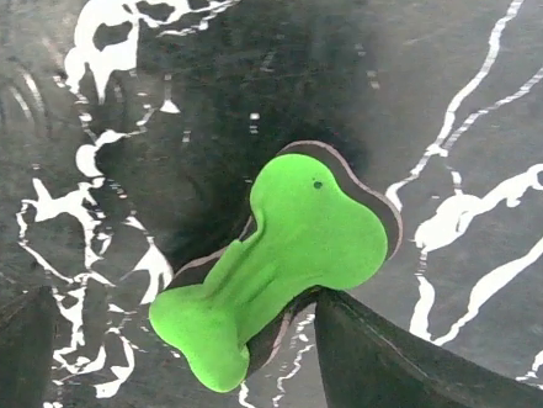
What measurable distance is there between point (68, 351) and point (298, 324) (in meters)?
0.08

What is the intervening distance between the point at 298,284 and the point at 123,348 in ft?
0.27

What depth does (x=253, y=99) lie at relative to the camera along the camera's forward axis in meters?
0.14

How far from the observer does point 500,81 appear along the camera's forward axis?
141 mm

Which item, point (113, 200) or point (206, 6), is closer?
point (206, 6)

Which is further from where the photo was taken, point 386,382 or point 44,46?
point 44,46

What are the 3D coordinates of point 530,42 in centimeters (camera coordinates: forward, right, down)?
(13.6, 5.9, -3.7)

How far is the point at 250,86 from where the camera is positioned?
13.7 cm

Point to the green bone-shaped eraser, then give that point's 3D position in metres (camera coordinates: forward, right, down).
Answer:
(271, 265), at (0.138, -0.001, 0.016)

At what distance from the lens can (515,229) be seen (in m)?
0.16

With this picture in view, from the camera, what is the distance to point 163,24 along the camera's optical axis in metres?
0.13

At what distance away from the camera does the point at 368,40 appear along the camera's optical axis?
0.436ft

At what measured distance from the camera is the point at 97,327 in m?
0.18

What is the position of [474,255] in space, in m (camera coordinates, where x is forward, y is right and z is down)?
(0.169, 0.059, 0.016)

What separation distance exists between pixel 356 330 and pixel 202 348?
0.05m

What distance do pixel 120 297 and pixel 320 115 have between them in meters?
0.09

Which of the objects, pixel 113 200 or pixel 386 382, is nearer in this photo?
pixel 386 382

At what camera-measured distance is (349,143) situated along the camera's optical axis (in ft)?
0.48
